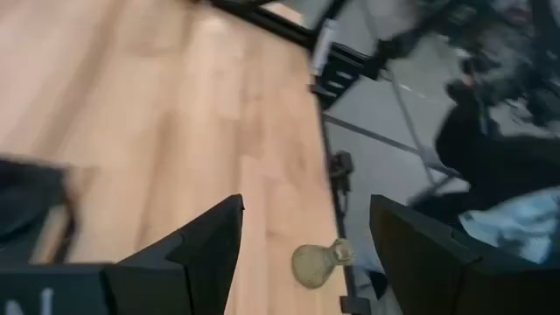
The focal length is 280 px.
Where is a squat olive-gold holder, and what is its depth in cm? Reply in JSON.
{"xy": [317, 263], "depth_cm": 43.2}
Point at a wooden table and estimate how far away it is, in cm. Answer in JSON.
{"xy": [176, 131], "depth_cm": 47.2}
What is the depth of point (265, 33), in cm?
76.5
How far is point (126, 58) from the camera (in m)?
0.50
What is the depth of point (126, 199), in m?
0.38
